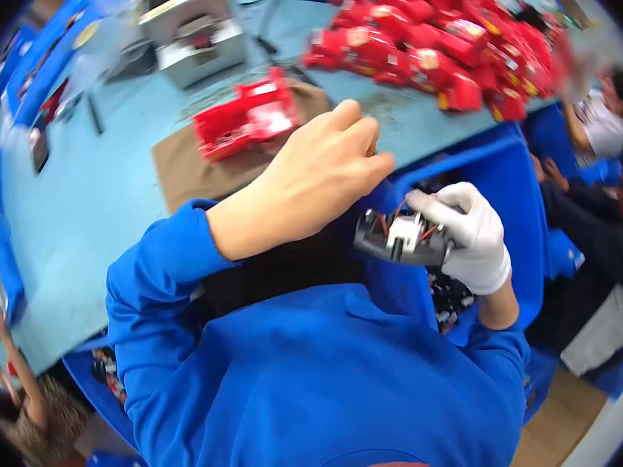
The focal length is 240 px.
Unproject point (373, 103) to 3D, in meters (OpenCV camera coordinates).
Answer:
(0.103, -0.218, 0.353)

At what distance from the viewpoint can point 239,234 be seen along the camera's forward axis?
0.160 metres

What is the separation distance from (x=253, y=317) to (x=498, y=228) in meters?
0.331

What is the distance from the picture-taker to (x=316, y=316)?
313 mm

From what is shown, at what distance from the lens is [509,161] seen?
425 mm

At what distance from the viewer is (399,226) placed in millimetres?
180

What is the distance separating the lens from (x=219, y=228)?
0.163 meters

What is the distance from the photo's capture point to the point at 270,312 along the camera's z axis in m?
0.347

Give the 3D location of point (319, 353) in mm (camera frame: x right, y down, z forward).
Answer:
(8, 124, 227)

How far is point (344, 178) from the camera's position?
14.4cm

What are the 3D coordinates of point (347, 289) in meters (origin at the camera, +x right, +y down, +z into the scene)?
(0.061, 0.095, 0.396)

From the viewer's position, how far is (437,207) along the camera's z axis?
7.04 inches

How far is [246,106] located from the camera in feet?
0.845
